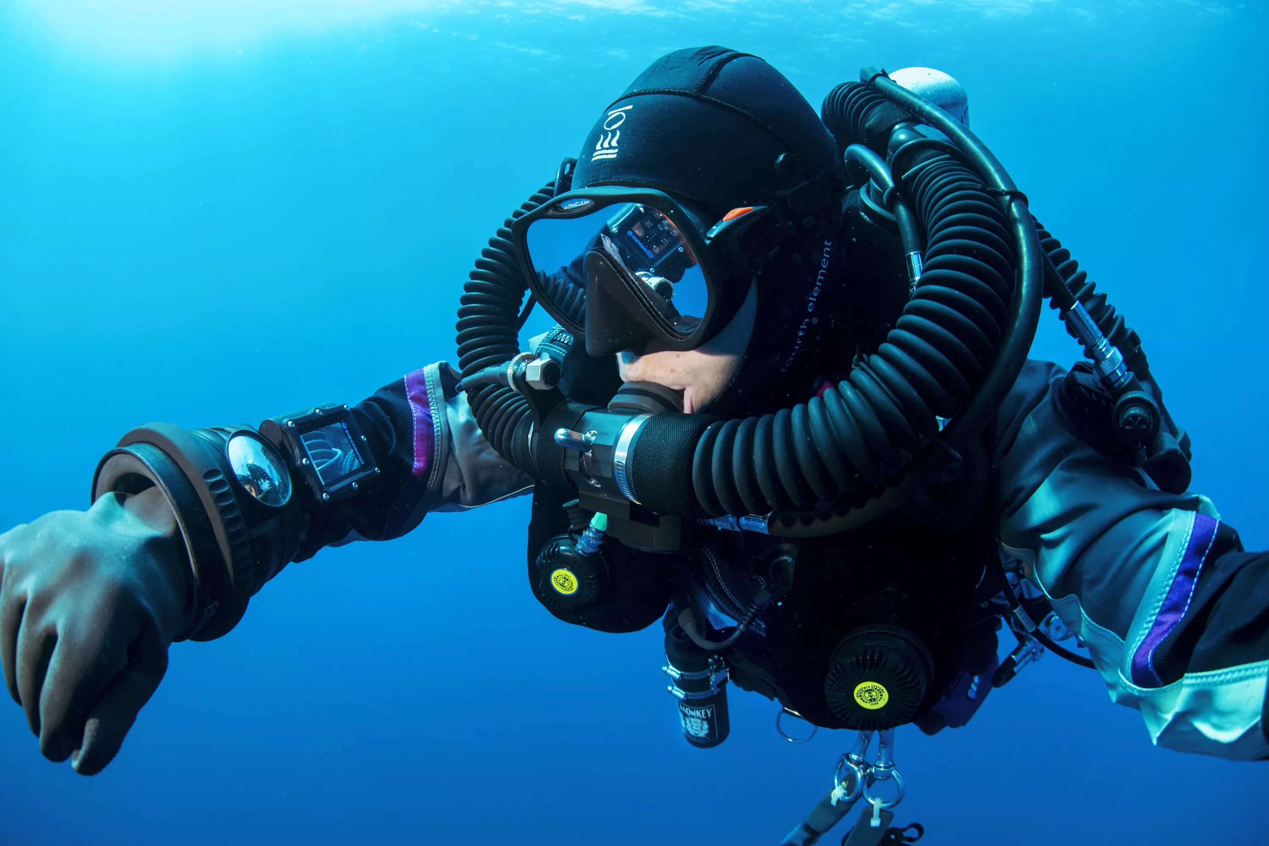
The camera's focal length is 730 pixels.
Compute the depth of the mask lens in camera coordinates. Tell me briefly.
19.4in.
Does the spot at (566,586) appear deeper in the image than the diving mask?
yes
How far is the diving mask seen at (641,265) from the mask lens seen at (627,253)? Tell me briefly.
Close to 0.5in.
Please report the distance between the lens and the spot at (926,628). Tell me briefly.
Looks like 20.9in.
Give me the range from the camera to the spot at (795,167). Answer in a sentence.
That's 19.0in.
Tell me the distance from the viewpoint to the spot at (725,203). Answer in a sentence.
It's roughly 18.8in from the lens.
